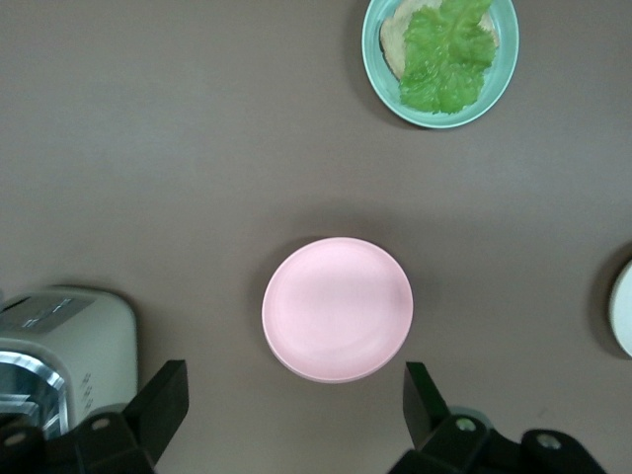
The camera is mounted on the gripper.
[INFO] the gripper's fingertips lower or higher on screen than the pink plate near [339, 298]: lower
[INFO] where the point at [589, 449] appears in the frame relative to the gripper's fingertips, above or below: below
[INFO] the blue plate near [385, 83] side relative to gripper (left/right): right
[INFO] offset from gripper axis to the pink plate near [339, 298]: 37 millimeters right, then 46 millimeters down
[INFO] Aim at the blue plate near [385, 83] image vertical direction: up
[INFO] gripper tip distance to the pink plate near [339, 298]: 355 millimeters
